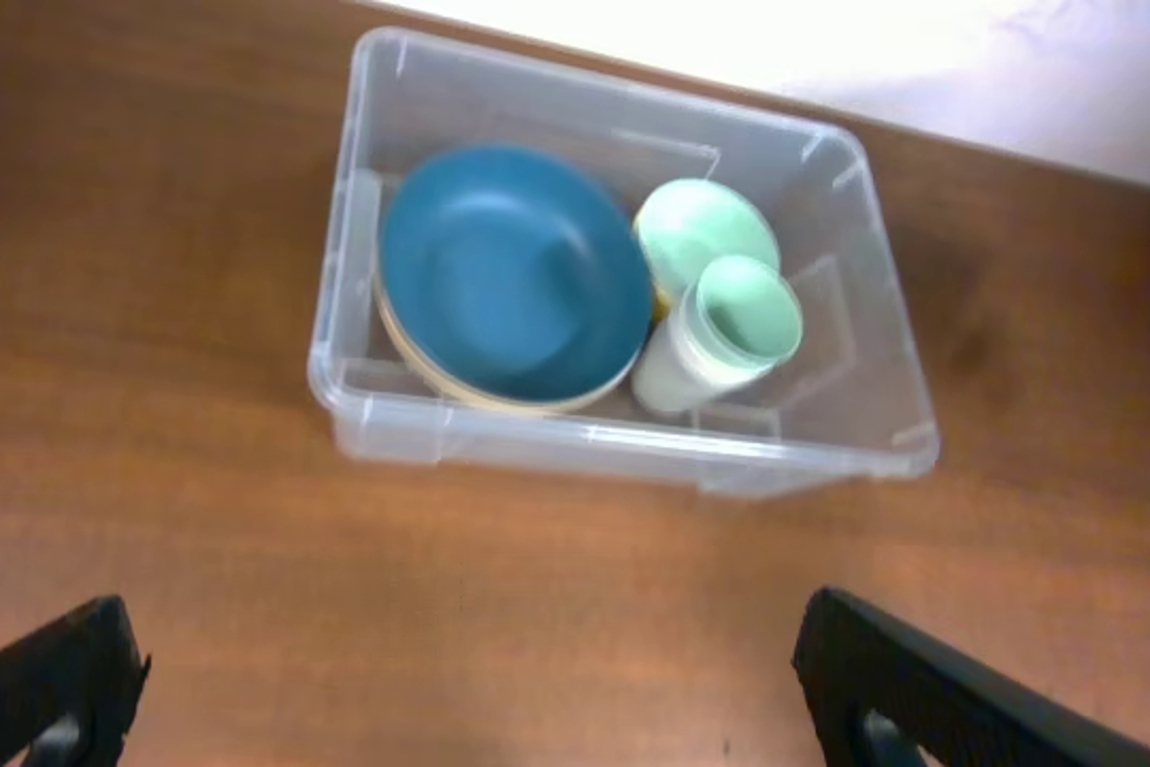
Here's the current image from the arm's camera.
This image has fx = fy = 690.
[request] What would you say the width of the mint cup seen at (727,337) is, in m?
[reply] Close to 0.068 metres.
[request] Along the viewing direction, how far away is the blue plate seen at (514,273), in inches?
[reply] The depth is 21.1 inches.
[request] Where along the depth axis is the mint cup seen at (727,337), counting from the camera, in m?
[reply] Depth: 0.475 metres.
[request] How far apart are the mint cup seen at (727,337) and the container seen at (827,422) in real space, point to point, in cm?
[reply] Somewhere around 11.2 centimetres.
